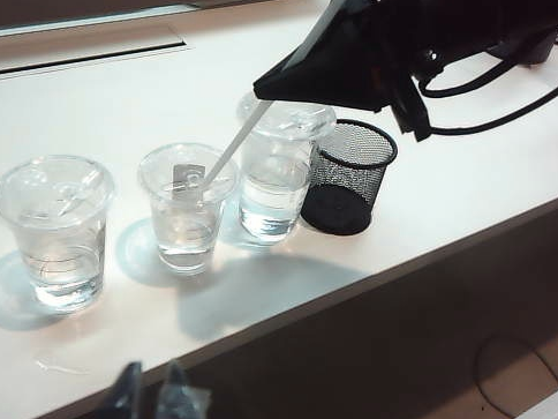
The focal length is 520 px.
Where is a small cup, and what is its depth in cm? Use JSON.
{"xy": [53, 200], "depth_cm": 42.3}
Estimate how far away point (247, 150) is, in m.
0.51
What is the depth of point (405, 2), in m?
0.32
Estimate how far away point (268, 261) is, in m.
0.55
